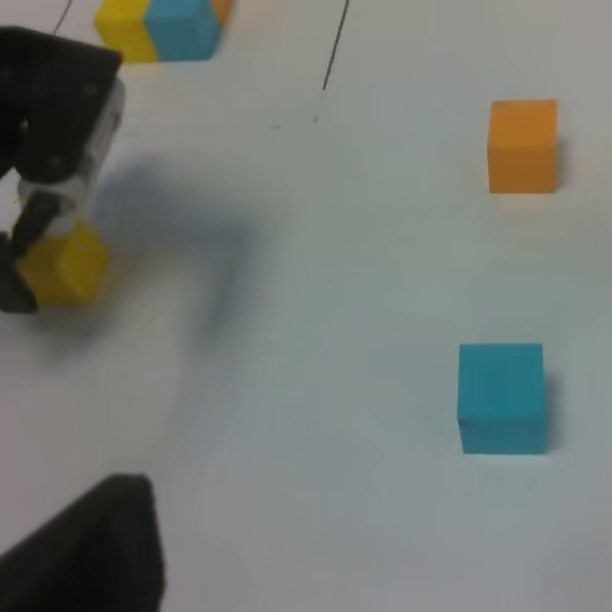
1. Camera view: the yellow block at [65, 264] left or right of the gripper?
left
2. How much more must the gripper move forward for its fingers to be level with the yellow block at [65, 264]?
around 32.5 cm
